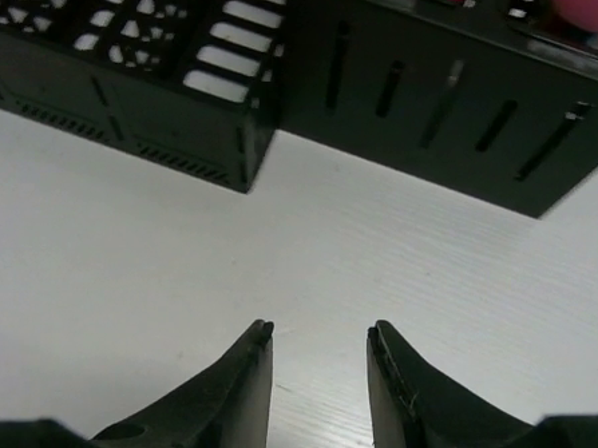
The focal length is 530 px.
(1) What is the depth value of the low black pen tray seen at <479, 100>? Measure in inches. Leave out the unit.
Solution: 10.6
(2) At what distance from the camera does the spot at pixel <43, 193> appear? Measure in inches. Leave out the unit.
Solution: 13.3
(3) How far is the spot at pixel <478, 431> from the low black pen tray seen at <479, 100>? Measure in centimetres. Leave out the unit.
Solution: 23.0
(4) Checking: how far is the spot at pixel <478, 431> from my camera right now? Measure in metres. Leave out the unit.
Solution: 0.070
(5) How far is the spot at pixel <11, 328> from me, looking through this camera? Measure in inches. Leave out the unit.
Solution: 11.9
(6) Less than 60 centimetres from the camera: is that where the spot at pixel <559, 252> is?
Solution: yes
